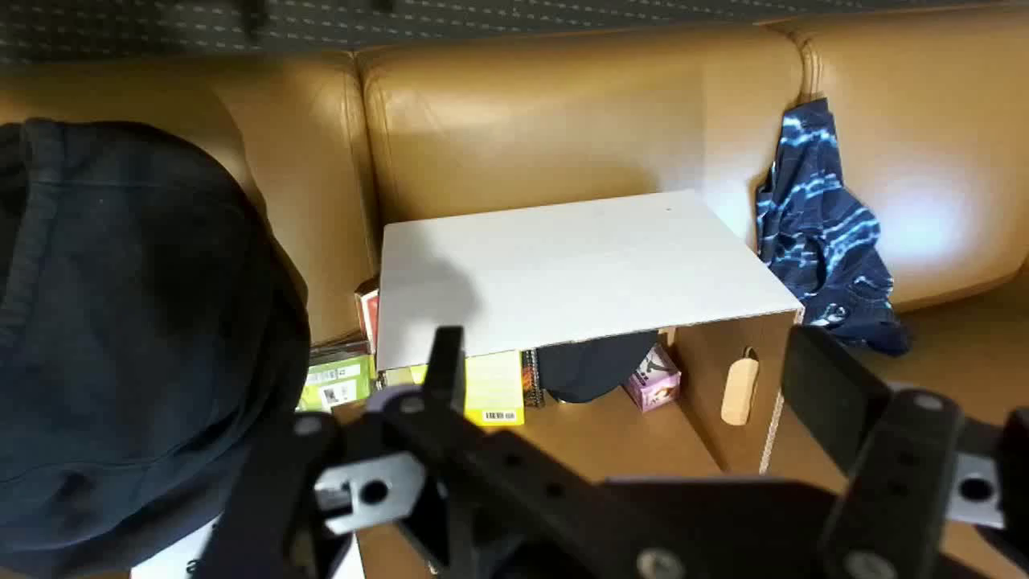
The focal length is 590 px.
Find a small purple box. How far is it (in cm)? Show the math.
Location: (655, 380)
Opposite edges: (631, 398), (674, 365)
Apparent size = √((674 − 631)² + (398 − 365)²) = 54 px
Physical size ≈ 7.7 cm
Depth = focal length × physical size ÷ apparent size = 590 × 7.7 ÷ 54 = 84.1 cm
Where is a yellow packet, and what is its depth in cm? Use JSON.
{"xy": [494, 386], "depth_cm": 76.2}
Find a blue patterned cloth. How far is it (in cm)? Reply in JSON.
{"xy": [828, 234], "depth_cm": 88.0}
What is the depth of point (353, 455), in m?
0.110
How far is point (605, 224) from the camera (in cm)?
70.6
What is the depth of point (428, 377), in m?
0.128
